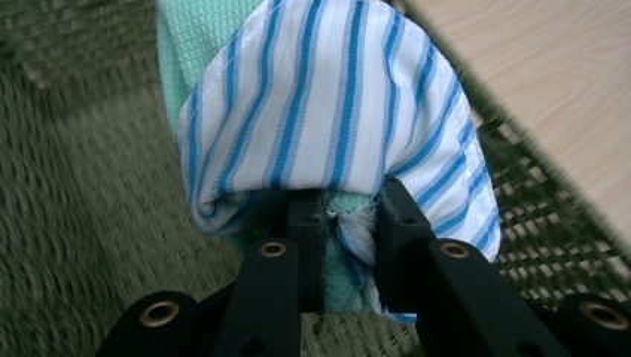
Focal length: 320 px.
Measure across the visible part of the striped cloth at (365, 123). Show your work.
Actual span ≈ 9.2 cm
Edges: (183, 107), (475, 133)
Span in pixels = sqrt((475 - 183)^2 + (133 - 107)^2) = 293 px
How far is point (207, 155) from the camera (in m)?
0.095
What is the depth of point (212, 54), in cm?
10.0
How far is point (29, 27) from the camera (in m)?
0.241
